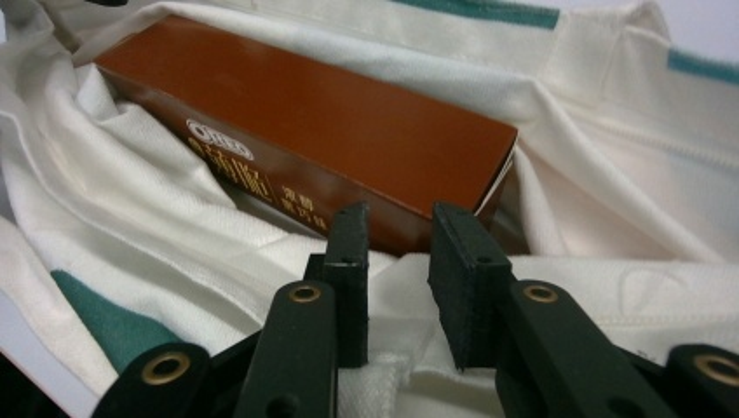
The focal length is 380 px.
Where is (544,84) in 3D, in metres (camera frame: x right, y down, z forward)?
(0.067, -0.047, 0.143)

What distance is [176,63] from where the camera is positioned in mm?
161

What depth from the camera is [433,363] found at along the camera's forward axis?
8.5 centimetres

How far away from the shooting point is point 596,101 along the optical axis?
5.28 inches

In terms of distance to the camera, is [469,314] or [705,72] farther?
[705,72]

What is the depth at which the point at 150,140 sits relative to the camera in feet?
0.548

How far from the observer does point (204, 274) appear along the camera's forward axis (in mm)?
113

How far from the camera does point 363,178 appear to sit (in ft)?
0.383

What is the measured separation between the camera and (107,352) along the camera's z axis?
0.117 metres

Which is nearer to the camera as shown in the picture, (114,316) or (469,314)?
(469,314)

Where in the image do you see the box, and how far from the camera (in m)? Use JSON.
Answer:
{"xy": [332, 114], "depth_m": 0.134}

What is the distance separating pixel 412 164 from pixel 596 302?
0.063 metres

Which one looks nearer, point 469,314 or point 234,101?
point 469,314

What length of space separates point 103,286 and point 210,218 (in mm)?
43

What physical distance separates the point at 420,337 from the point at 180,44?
16.3 centimetres

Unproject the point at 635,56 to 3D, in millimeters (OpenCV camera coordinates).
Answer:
(84, -48, 119)

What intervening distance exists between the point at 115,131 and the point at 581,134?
0.190 meters

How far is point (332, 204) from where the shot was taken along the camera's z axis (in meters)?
0.120
